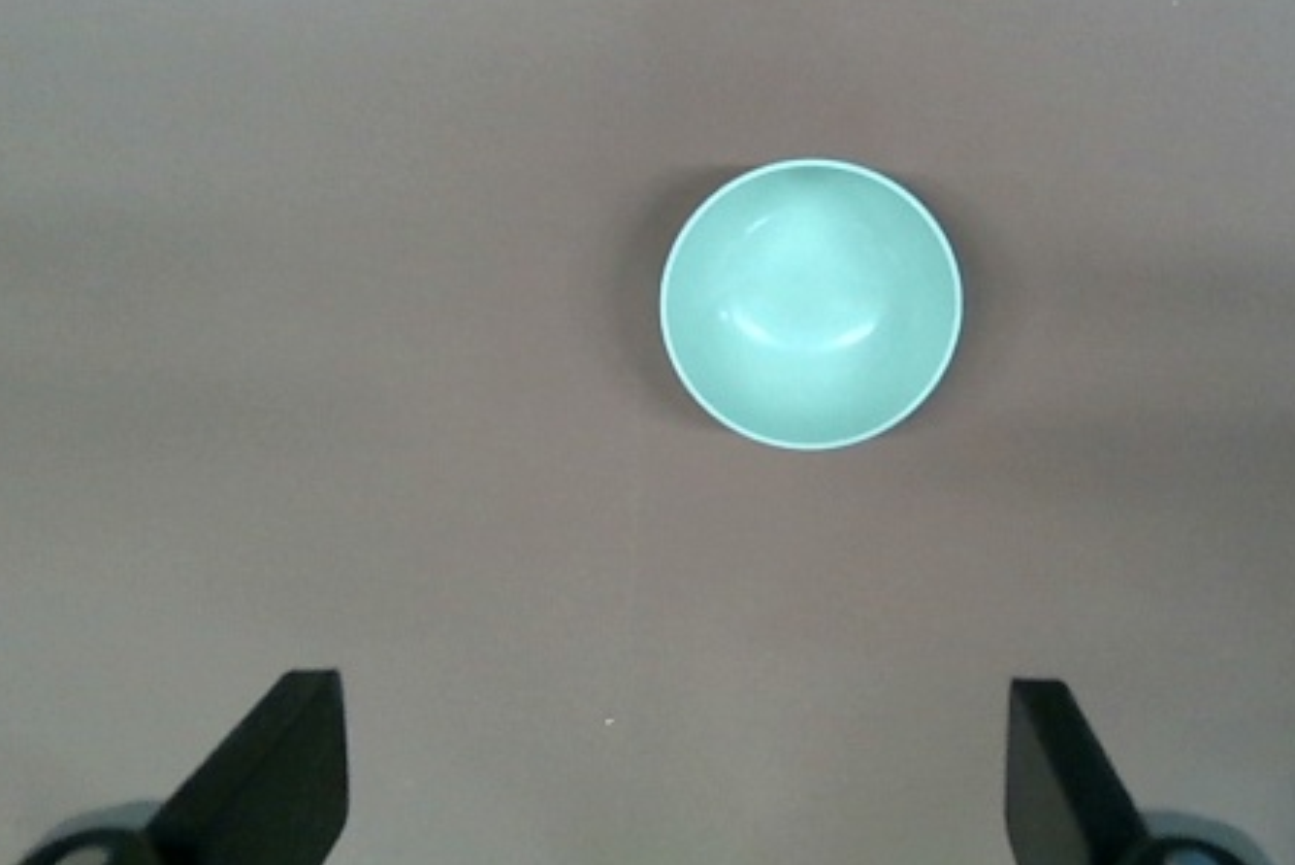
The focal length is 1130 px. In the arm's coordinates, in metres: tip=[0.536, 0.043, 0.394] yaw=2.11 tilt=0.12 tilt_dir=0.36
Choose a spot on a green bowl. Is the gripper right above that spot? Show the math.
Green bowl: at (807, 281)
Where the gripper would land: (747, 228)
Offset right in the image ≈ 0.028 m
Offset up in the image ≈ -0.027 m
Image right, in the arm's axes = (cos(yaw), sin(yaw)) = (cos(2.11), sin(2.11)) = (-0.513, 0.858)
Image up, in the arm's axes = (-sin(yaw), cos(yaw)) = (-0.858, -0.513)
Move = offset right · image right + offset up · image up = 0.028 · (-0.513, 0.858) + (-0.027) · (-0.858, -0.513) = (0.009, 0.038) m
New position = tip + move = (0.536, 0.043) + (0.009, 0.038) = (0.545, 0.081) m
Distance to move = √(0.009² + 0.038²) = 0.039 m
Lined up (within 0.02 m)? 0.039 ≥ 0.02, so no
